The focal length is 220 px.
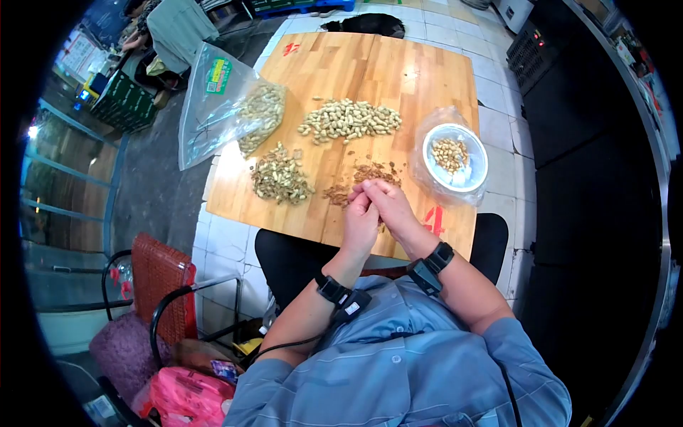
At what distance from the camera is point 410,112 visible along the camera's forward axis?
1.917 feet

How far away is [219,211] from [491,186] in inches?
54.16

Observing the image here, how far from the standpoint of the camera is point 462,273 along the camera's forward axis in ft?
1.11

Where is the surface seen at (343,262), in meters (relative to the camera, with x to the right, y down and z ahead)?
(-0.018, 0.088, 0.372)

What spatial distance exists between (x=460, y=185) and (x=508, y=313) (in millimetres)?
328

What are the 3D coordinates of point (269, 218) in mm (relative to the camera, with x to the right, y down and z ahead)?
(-228, 16, 563)

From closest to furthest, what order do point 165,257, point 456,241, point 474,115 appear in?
point 456,241, point 474,115, point 165,257

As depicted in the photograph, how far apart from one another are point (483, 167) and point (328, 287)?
455 millimetres

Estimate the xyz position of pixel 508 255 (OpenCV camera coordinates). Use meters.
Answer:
(0.913, 0.260, 1.039)

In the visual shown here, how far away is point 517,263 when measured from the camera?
3.350 ft

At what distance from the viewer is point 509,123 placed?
1.21 metres

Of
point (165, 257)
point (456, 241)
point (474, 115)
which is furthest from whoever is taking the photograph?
point (165, 257)

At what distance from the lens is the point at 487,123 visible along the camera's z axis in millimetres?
1225

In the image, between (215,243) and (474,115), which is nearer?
(474,115)

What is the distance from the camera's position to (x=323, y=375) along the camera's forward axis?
223mm

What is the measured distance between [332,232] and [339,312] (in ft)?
0.72

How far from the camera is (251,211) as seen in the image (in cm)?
56.4

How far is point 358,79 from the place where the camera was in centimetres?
61.5

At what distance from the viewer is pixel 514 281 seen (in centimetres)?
100.5

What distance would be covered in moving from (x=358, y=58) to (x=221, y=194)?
64.9 cm

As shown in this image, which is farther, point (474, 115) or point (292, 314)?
point (474, 115)

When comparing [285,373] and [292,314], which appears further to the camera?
[292,314]

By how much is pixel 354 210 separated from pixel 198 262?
4.469 ft
